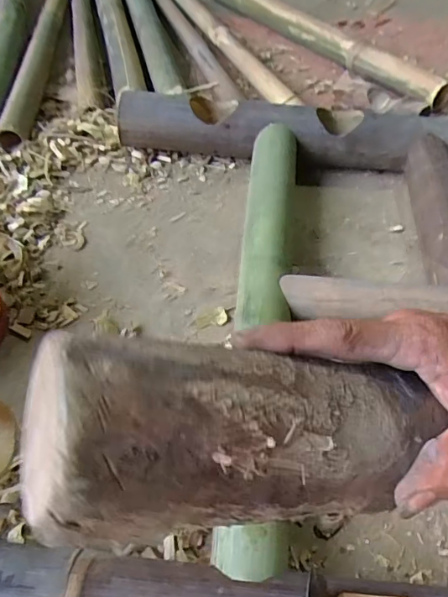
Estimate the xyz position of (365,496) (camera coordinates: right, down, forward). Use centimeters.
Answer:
(6.1, 8.5, 20.7)

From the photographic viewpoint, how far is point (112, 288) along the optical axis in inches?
23.78

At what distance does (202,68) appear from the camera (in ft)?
2.990

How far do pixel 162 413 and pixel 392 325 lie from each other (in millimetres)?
110

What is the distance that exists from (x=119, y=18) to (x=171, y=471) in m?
1.054

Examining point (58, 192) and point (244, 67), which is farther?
point (244, 67)

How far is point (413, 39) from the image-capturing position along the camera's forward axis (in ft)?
3.222

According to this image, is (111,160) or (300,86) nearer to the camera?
(111,160)

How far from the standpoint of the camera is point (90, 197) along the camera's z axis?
71.8cm

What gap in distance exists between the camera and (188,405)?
0.166 m

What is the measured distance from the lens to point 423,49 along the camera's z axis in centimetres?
94.6

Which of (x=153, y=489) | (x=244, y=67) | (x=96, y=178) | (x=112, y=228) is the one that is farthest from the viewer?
(x=244, y=67)

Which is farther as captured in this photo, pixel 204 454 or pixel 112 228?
pixel 112 228

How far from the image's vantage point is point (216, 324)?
0.567m

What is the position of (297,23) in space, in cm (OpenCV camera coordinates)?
(14.3, -53.1, 99.3)

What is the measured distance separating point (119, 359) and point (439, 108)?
823 millimetres

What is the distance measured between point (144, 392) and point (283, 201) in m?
0.485

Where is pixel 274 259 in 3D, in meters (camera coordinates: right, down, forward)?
(0.055, -0.041, 0.542)

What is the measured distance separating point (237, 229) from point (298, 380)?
0.490 metres

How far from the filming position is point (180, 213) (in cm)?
69.6

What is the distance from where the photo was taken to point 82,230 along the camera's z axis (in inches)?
26.38

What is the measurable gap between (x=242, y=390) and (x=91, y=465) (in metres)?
0.058

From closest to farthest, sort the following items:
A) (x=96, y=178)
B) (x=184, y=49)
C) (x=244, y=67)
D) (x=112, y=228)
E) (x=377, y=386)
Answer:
(x=377, y=386)
(x=112, y=228)
(x=96, y=178)
(x=244, y=67)
(x=184, y=49)
